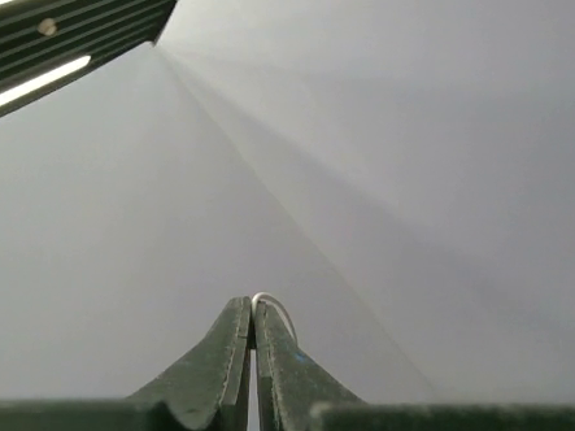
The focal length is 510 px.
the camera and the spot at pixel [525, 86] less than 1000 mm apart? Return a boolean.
True
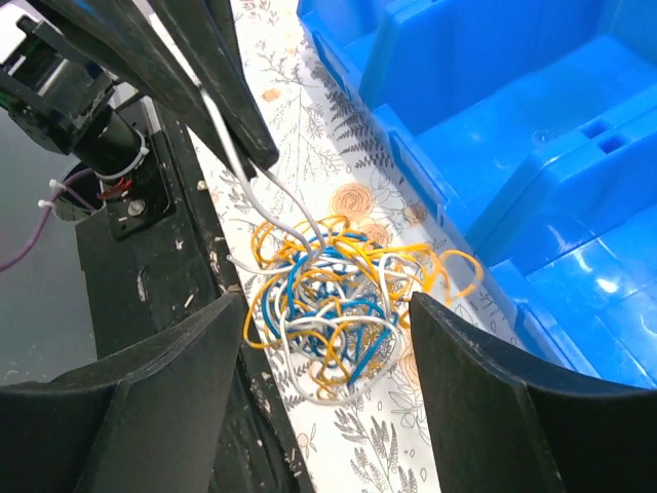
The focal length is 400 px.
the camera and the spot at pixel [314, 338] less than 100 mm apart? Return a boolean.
False
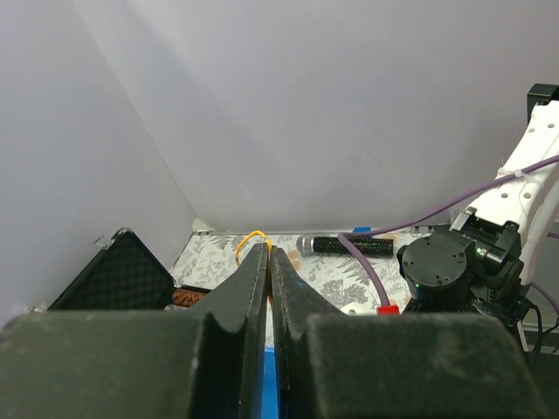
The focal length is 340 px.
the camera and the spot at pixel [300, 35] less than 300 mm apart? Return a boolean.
False
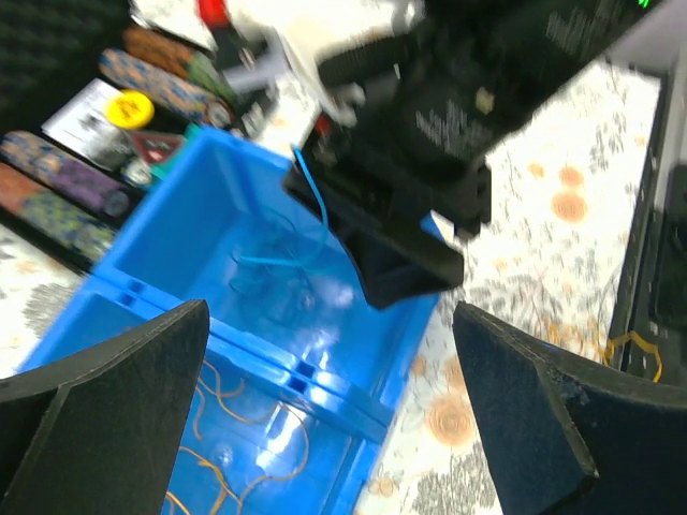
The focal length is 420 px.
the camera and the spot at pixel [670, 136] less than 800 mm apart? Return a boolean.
True
